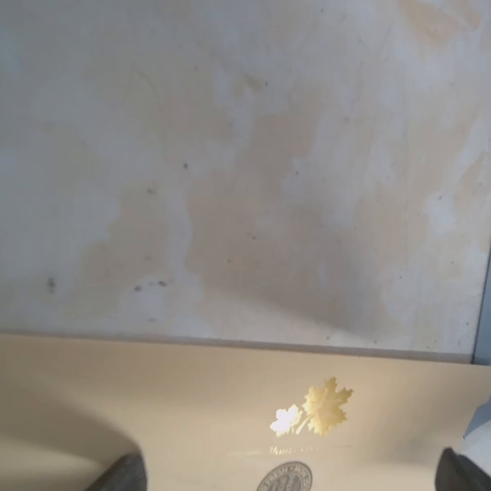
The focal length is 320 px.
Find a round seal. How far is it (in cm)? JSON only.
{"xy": [283, 488], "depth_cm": 12.5}
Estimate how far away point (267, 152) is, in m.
0.08
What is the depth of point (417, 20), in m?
0.09
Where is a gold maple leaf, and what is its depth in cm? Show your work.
Position in the image: (321, 404)
Edges: (310, 428), (337, 390)
Size in the image = √((337 - 310)² + (428 - 390)²) = 47 px
True size ≈ 1.7 cm
Distance from the camera = focal length · true size / size in the image = 320 · 1.7 / 47 = 11.6 cm
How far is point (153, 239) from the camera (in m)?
0.08
